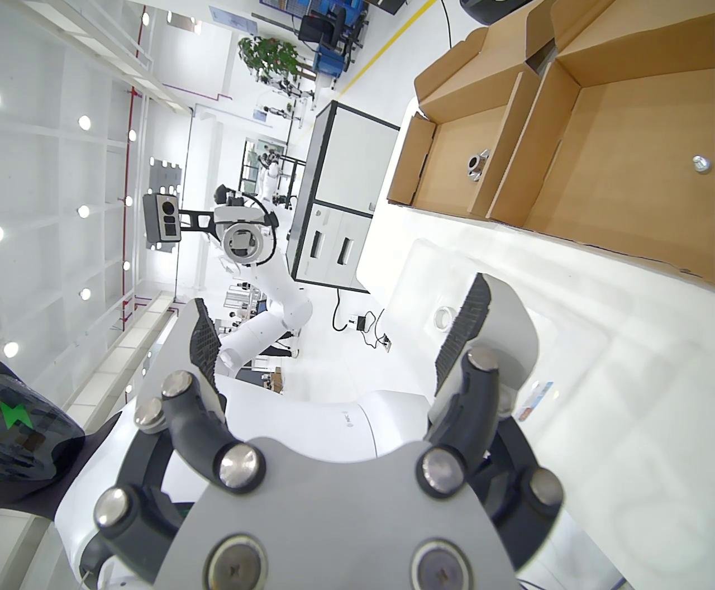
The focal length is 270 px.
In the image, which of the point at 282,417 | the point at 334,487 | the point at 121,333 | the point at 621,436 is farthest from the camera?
the point at 121,333

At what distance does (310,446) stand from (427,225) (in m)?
0.502

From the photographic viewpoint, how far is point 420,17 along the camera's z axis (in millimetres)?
2316

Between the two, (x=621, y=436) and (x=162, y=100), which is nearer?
(x=621, y=436)

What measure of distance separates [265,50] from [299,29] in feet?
2.031

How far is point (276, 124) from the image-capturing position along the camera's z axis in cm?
561.1

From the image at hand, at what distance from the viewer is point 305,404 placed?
502mm

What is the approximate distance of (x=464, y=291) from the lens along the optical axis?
47.6 centimetres

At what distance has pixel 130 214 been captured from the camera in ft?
17.579

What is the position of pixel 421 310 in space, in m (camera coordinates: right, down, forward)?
(0.175, 0.053, 0.589)

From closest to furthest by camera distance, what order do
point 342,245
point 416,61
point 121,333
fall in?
1. point 342,245
2. point 416,61
3. point 121,333

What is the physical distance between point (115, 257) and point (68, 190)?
174.9cm

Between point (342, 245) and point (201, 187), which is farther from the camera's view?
point (201, 187)

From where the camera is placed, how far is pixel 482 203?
0.400 meters

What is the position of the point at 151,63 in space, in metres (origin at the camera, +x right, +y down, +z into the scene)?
(-3.488, -4.130, 4.666)

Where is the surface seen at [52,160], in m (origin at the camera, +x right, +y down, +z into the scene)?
(-3.911, -1.726, 3.409)

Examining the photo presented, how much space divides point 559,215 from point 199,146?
677.6 centimetres

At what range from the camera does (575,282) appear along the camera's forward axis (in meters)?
0.308

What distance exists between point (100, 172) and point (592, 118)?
623.3cm

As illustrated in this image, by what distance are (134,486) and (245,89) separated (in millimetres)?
6842

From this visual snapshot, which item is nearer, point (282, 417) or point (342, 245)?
point (282, 417)

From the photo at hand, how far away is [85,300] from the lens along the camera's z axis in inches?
179.76

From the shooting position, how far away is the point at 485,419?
0.205 ft
